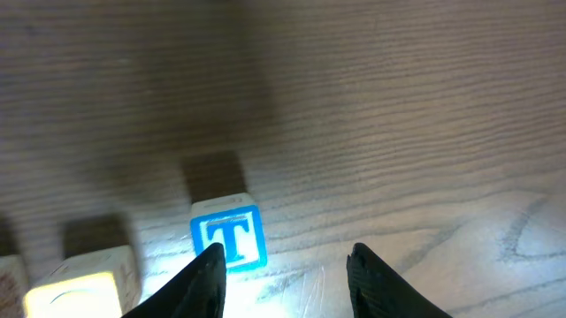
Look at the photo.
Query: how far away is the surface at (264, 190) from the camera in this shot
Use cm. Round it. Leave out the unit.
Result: 16
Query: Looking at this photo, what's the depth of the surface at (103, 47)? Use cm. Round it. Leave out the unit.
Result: 13
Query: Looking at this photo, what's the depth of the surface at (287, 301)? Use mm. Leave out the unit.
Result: 165
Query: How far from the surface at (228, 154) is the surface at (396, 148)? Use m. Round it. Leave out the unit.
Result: 0.10
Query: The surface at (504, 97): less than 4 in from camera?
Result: No
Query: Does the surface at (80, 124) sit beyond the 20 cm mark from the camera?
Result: No
